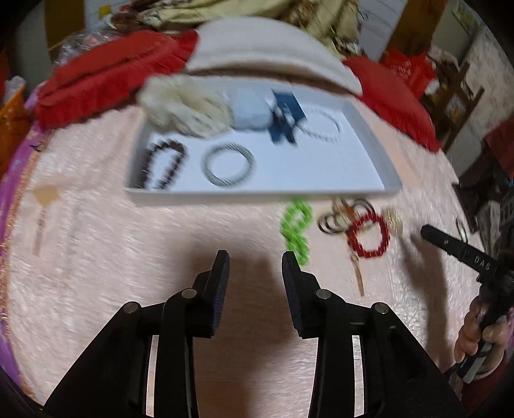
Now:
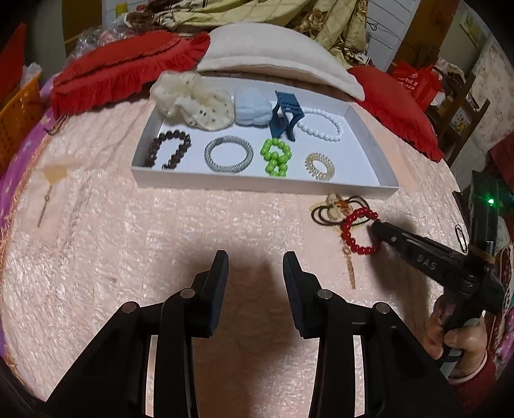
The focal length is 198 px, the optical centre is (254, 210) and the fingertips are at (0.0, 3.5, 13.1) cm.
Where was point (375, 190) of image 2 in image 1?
[379, 192]
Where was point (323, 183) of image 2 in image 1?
[327, 188]
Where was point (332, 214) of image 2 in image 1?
[338, 221]
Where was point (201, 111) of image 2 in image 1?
[194, 117]
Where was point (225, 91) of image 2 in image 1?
[218, 94]
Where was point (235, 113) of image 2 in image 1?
[230, 117]
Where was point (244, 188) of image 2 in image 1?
[246, 201]
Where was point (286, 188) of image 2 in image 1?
[290, 197]
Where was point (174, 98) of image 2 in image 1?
[165, 105]
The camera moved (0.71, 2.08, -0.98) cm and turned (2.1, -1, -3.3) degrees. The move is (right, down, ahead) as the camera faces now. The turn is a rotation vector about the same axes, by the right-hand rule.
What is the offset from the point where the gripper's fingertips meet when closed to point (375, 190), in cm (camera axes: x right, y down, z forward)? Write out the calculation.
Same point in image 1: (379, 192)
Lens distortion: too large to triangulate
Depth ≈ 22.1 cm
Right of the camera ≈ 15.7 cm
Down from the camera ≈ -2.6 cm
From the fingertips = (right, down, depth) - fingertips = (15.7, -2.6, 22.1) - (0.0, 3.5, 13.1) = (15.7, -6.1, 9.0) cm
If I closed now, would that point be between the fingertips? no
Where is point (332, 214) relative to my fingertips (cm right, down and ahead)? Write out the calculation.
Same point in image 1: (338, 221)
Lens distortion: too large to triangulate
Depth ≈ 20.9 cm
Right of the camera ≈ 8.7 cm
Down from the camera ≈ 0.4 cm
From the fingertips = (right, down, depth) - fingertips = (8.7, 0.4, 20.9) - (0.0, 3.5, 13.1) = (8.7, -3.1, 7.8) cm
If I closed now, would that point be between the fingertips? no
